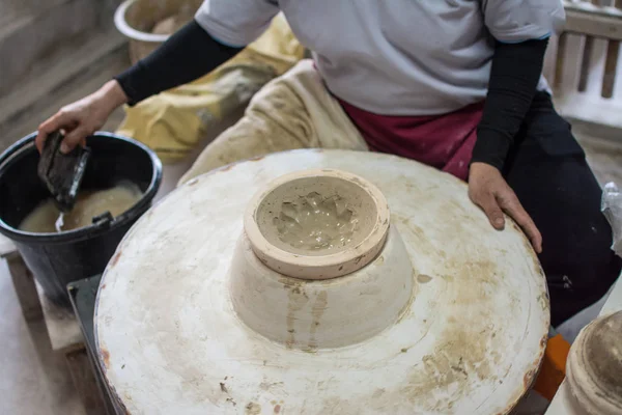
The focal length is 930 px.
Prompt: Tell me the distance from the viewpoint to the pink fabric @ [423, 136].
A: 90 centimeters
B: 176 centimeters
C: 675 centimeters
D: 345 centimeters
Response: B

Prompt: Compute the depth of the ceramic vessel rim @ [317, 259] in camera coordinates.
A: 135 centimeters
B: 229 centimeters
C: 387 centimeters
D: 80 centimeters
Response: A

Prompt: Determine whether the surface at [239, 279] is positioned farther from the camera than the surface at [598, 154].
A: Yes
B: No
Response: B

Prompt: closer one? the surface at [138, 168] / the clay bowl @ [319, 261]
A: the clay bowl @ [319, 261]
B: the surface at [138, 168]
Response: A

